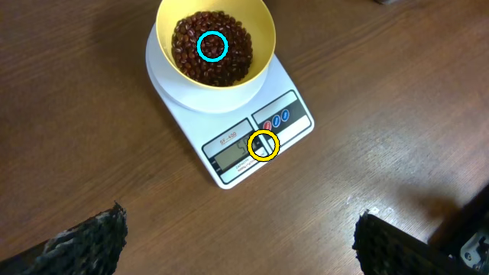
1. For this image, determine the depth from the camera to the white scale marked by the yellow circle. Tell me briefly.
It's 31.4 centimetres away.
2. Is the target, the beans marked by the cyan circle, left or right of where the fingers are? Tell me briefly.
Left, judging by the image.
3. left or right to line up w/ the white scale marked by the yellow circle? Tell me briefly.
Hmm, right.
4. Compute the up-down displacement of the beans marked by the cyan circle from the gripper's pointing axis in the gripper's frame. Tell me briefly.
Offset is 4.2 centimetres up.
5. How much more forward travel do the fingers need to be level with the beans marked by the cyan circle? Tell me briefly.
It's 22.3 centimetres.
